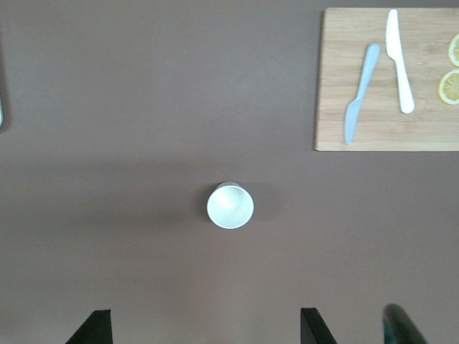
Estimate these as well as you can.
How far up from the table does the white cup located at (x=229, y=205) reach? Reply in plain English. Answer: I'd say 71 mm.
